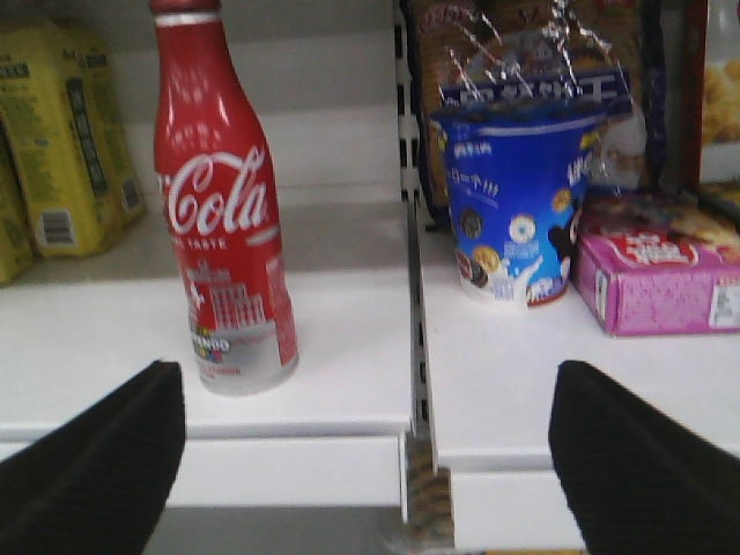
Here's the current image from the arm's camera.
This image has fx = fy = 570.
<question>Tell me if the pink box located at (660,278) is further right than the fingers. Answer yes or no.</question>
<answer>Yes</answer>
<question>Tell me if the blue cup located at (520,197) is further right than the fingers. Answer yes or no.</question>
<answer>Yes</answer>
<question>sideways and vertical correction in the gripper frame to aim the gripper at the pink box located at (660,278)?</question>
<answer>5.8 inches to the right, 1.6 inches down</answer>
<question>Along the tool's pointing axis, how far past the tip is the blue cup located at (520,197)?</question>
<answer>About 7.8 inches</answer>
